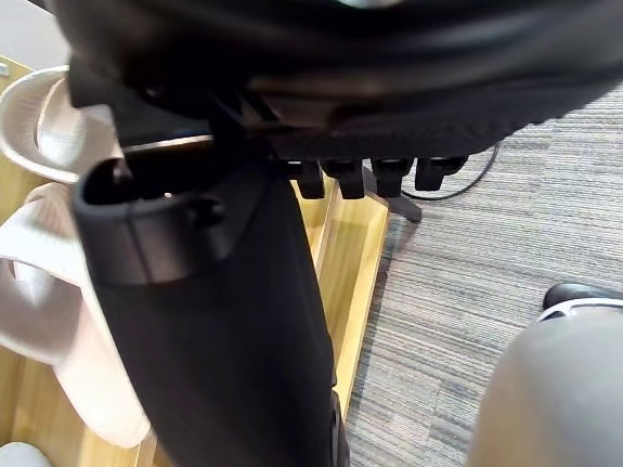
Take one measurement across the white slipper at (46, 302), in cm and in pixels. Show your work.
Real span ≈ 16.7 cm
Edges: (16, 213), (89, 427)
Span in the image = sqrt((89 - 16)^2 + (427 - 213)^2) = 226 px
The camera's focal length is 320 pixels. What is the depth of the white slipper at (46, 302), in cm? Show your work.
Distance from the camera = focal length * real span / span in the image = 320 * 16.7 / 226 = 23.6 cm
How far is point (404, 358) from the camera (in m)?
0.586
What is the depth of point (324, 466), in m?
0.072
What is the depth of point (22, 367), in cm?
31.8
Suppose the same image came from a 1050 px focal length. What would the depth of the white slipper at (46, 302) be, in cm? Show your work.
Distance from the camera = focal length * real span / span in the image = 1050 * 16.7 / 226 = 77.6 cm
